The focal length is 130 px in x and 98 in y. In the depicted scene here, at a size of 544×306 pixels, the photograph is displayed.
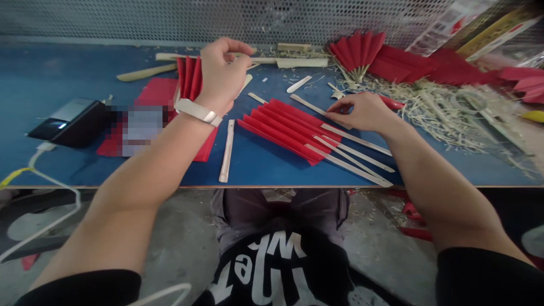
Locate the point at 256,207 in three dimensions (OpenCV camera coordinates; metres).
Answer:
(-0.054, 0.252, 0.464)

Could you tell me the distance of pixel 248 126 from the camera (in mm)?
295

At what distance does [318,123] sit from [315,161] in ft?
0.410

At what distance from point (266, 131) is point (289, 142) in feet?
0.191

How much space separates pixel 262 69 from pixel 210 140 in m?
0.338

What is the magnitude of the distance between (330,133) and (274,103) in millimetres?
163

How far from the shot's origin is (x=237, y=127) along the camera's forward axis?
310 mm

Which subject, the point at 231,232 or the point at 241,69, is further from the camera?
the point at 231,232

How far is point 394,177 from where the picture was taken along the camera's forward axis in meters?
0.284

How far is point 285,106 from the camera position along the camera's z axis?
32.6 cm

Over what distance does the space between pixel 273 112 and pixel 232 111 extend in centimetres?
10.3

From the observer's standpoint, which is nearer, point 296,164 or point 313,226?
point 296,164

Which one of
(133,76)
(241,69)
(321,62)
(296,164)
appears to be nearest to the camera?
(241,69)

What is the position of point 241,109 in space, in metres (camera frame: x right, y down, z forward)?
(-0.076, -0.145, 0.336)

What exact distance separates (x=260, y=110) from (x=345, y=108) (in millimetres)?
206

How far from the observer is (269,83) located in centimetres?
38.5

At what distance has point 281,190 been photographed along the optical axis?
1048mm

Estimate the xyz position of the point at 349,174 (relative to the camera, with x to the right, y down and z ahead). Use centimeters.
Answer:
(15.2, 5.5, 26.6)

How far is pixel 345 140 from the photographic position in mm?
309

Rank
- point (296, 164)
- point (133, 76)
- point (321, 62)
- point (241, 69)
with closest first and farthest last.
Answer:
point (241, 69) < point (296, 164) < point (133, 76) < point (321, 62)

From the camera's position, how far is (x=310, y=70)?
419 millimetres

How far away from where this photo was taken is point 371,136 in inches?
12.64

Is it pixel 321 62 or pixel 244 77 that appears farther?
pixel 321 62
